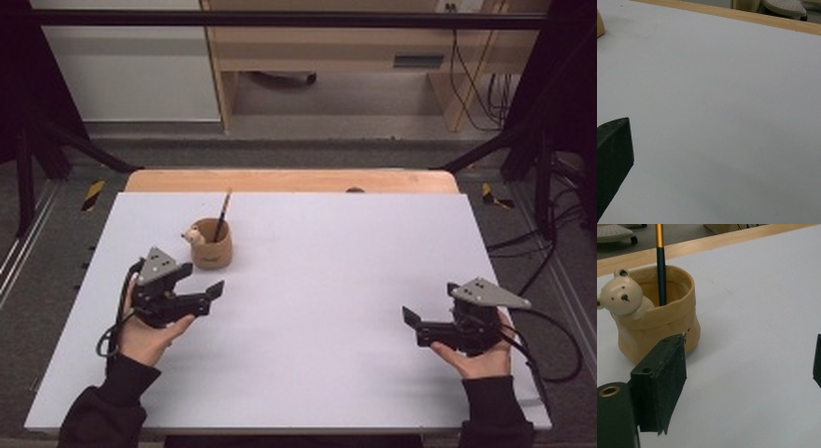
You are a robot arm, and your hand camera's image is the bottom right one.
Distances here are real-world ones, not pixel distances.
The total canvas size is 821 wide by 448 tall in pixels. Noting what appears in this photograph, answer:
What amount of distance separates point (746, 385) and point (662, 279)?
0.430ft

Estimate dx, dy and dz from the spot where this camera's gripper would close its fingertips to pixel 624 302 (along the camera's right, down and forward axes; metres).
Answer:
(-0.080, -0.031, 0.036)

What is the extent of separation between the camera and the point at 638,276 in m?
0.21

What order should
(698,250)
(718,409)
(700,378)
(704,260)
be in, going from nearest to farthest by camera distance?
(718,409)
(700,378)
(704,260)
(698,250)

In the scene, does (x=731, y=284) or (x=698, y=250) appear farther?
(x=698, y=250)

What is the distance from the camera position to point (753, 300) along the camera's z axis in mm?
294

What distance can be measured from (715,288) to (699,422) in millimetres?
200

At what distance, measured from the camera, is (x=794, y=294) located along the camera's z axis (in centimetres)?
30.2

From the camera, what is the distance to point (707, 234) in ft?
6.04

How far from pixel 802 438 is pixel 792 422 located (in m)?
0.01

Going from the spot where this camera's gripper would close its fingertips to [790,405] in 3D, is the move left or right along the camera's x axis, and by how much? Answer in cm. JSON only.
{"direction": "right", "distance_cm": 5.8}

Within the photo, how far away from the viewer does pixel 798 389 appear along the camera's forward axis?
0.653 ft

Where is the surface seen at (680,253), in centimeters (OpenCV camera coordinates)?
(-5.8, -17.3, 43.0)

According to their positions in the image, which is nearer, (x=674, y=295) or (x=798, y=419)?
(x=798, y=419)

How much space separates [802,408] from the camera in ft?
0.61

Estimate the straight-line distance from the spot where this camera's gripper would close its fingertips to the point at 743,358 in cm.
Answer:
11.8

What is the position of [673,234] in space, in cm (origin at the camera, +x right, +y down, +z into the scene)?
(-31.5, -90.4, 183.9)

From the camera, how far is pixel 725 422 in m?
0.18

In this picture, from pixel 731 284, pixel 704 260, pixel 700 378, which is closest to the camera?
pixel 700 378

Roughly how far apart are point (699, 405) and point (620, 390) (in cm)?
13.3

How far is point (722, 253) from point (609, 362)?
27.9 cm

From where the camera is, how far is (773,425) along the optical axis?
17.7 centimetres

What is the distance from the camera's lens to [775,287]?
314 mm

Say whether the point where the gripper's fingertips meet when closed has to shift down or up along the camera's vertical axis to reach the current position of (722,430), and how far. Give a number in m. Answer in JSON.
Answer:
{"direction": "down", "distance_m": 0.076}

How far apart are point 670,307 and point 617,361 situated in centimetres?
10.1

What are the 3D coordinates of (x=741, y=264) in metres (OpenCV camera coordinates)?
(0.059, -0.128, 0.360)

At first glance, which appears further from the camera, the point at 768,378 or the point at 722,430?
the point at 768,378
